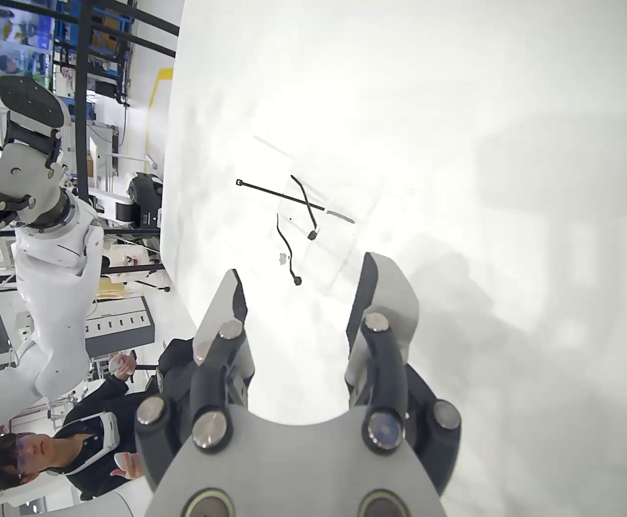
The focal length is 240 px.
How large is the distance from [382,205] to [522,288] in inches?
3.30

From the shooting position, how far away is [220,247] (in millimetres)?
326

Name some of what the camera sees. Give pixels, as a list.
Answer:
- clear sheet (340, 246)

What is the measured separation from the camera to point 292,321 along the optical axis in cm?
22.9

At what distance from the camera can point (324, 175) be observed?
0.607 feet

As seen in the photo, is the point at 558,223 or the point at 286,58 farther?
the point at 286,58

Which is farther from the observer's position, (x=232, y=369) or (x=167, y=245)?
(x=167, y=245)

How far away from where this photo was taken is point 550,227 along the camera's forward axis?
0.312ft

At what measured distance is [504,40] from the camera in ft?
0.320

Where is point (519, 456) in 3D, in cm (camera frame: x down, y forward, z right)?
(9.9, 10.6, 10.6)

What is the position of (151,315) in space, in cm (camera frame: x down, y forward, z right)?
(73.1, 287.1, -190.0)

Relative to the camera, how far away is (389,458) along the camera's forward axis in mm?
54

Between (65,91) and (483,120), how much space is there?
425.4cm

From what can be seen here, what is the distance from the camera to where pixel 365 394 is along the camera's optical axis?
0.218ft

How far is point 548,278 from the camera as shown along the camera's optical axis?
0.097 meters

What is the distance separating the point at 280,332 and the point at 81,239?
35.0cm

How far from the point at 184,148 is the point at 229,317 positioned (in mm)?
409

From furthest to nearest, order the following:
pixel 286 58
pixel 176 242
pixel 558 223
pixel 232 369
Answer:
pixel 176 242, pixel 286 58, pixel 558 223, pixel 232 369
